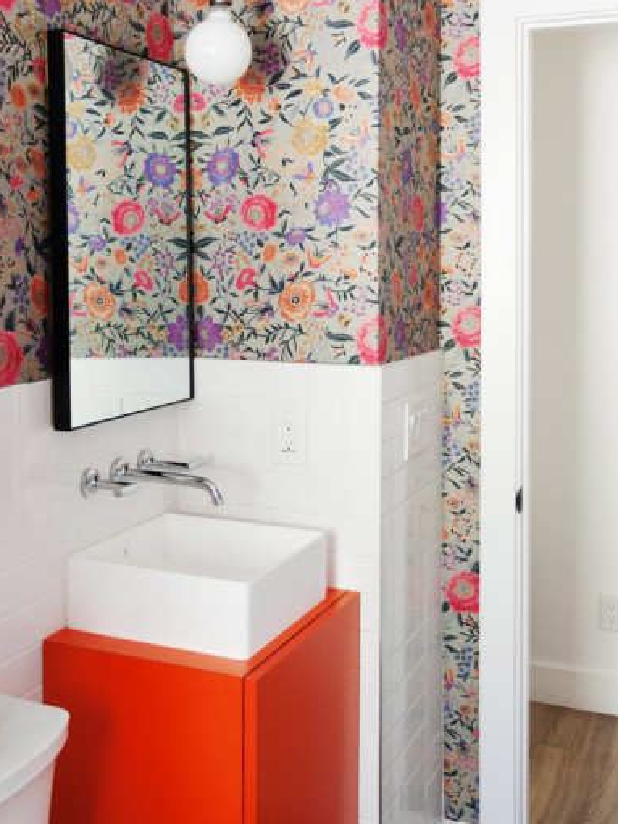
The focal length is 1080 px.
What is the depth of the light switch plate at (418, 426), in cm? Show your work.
Edge pixels: (416, 400), (415, 455)
True size ≈ 12.1 cm
Size in the image = √((416 - 415)² + (455 - 400)²) = 55 px
Distance from the camera = focal length · true size / size in the image = 1080 · 12.1 / 55 = 237.6 cm
